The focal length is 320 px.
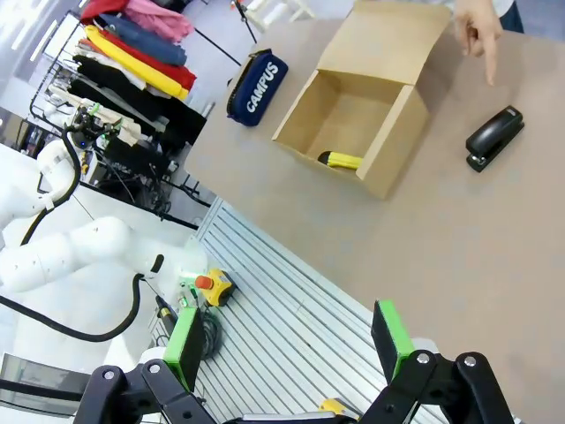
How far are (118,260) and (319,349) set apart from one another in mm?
551

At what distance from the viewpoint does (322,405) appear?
55.7 centimetres

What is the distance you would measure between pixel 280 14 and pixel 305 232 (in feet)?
8.659

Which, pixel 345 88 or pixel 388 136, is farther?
pixel 345 88

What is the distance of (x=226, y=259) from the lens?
3.066 feet

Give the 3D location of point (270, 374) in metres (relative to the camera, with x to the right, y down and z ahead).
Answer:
(-0.031, 0.374, 0.708)

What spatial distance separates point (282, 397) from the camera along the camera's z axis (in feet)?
2.174

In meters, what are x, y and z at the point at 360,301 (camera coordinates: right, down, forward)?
(0.124, 0.133, 0.492)

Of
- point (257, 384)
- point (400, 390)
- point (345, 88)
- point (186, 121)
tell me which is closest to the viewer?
point (400, 390)

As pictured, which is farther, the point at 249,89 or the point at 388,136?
the point at 249,89

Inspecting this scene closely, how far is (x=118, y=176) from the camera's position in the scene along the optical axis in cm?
302.5

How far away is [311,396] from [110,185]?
10.295ft

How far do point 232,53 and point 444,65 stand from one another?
121.72 inches

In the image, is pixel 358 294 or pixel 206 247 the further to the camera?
pixel 206 247

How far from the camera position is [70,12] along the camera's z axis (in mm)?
4222

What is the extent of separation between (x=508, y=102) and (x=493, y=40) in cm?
11.7

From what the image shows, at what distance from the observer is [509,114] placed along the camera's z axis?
14.82 inches

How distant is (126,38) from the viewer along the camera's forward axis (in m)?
1.457

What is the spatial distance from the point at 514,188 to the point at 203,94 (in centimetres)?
322.2

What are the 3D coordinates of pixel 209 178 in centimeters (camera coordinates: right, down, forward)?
(-21.0, -11.3, 88.9)

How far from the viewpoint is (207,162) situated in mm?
928

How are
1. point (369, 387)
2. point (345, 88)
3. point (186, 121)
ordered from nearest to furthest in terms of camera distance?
point (369, 387) < point (345, 88) < point (186, 121)

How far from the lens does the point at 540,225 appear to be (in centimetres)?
34.2
